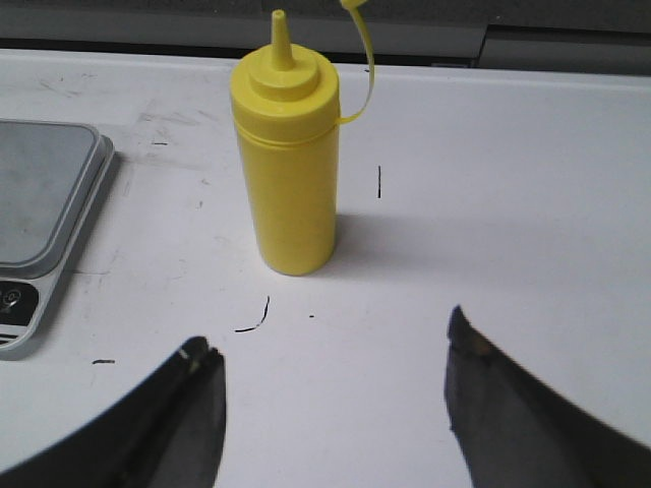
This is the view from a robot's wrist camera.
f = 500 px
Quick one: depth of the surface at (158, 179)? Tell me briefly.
The camera is 445 millimeters from the surface at (158, 179).
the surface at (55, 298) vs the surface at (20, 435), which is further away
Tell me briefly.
The surface at (55, 298) is further away.
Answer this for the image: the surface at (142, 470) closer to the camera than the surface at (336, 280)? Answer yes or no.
yes
